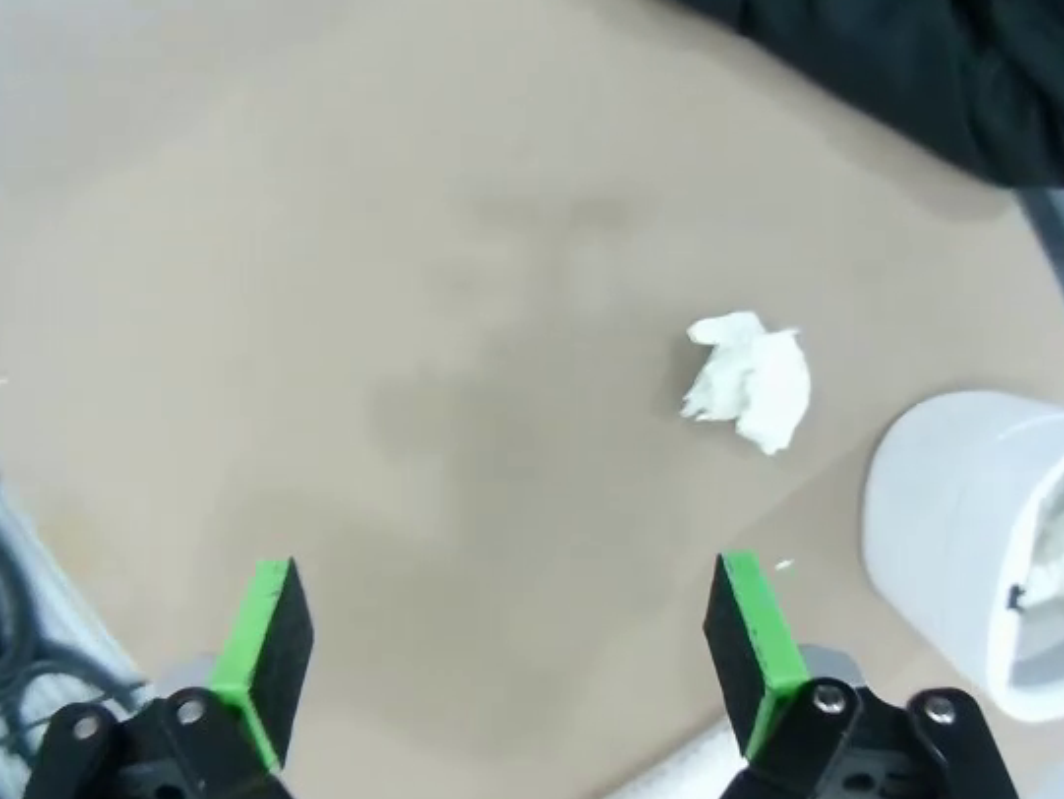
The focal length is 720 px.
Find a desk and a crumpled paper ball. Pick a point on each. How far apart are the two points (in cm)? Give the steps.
Desk: pixel (337, 270), depth ~ 34.0 cm
Crumpled paper ball: pixel (748, 382), depth ~ 35.5 cm
Difference in the image plane ~ 21.4 cm
Depth difference = 35.5 - 34.0 = 1.5 cm
Distance = sqrt(difference in the image plane**2 + depth difference**2) = sqrt(21.4**2 + 1.5**2) = 21.5 cm
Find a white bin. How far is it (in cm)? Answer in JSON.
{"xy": [964, 508], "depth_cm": 27.5}
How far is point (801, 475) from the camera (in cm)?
36.7
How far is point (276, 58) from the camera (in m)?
0.321
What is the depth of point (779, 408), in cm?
35.9
